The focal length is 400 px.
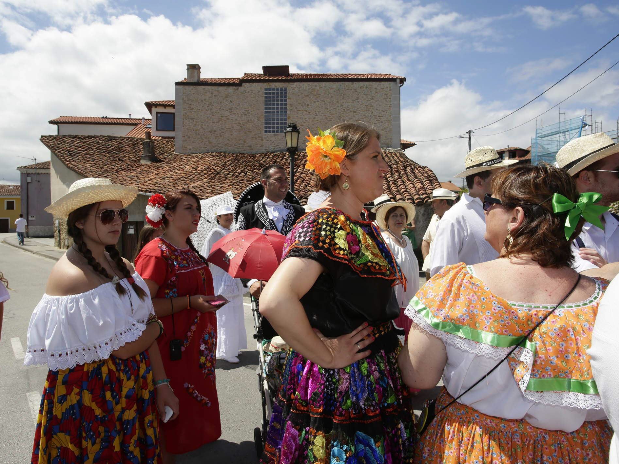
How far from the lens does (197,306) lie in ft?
9.04

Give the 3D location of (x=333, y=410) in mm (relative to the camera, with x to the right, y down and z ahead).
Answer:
(98, 726, 1642)

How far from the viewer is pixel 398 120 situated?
2069cm

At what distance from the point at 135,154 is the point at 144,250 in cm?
2027

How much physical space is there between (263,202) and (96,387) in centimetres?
303

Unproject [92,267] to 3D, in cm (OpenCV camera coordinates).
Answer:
(-118, 19, 216)

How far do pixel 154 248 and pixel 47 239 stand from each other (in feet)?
115

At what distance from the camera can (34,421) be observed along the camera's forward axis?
374 centimetres

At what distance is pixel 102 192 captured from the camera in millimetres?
2249

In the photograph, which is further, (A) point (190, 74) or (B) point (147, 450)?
(A) point (190, 74)

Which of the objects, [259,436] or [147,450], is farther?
[259,436]

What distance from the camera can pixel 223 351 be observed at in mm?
5308

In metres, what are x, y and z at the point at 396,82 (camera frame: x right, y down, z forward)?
(4.43, -7.64, 20.70)

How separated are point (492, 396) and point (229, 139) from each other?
21.9 metres

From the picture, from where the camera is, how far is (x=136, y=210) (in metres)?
16.8

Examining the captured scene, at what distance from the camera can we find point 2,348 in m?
5.81

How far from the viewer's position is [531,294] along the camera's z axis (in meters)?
1.44

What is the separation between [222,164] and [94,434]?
18.4 m

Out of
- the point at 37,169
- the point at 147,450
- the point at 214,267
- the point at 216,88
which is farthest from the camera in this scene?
the point at 37,169

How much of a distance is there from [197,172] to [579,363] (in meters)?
18.3

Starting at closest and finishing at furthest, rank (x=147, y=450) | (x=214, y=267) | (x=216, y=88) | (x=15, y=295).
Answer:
(x=147, y=450) < (x=214, y=267) < (x=15, y=295) < (x=216, y=88)

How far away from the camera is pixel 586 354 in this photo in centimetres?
136
